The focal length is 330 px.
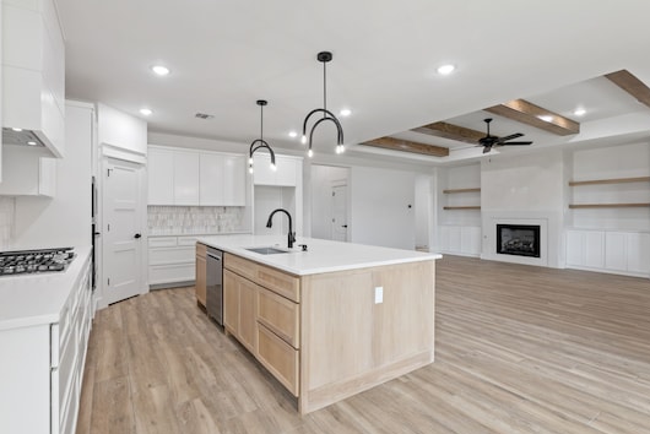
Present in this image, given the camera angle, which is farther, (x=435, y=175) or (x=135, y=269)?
(x=435, y=175)

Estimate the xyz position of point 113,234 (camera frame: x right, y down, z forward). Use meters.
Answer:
(-2.77, 0.23, 4.09)

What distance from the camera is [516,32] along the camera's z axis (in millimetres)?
2597

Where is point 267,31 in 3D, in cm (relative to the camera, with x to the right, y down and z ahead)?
(-44, -142, 246)

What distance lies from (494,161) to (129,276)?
26.8 ft

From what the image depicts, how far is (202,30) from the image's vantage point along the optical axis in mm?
2415

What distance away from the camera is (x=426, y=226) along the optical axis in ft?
36.7

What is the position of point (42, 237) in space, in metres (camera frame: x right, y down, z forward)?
(-2.76, 0.20, 3.02)

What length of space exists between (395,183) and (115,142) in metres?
6.40

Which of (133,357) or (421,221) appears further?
(421,221)

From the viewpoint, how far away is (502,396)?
227 cm

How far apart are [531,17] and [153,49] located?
9.61 feet

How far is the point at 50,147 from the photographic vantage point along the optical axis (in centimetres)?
200

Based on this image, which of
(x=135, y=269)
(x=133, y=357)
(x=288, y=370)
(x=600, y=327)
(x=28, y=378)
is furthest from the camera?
(x=135, y=269)

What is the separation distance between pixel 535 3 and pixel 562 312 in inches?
137

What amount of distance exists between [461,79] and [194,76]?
2749 mm

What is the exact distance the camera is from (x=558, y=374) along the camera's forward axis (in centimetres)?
259

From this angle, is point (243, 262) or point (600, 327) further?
point (600, 327)

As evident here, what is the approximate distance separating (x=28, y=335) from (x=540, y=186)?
8600 mm

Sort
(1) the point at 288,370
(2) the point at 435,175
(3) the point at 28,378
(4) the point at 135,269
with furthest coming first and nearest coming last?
(2) the point at 435,175, (4) the point at 135,269, (1) the point at 288,370, (3) the point at 28,378

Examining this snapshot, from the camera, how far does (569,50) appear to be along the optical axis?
9.51ft

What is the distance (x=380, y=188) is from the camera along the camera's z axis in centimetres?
829

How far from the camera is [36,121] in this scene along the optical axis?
5.25ft
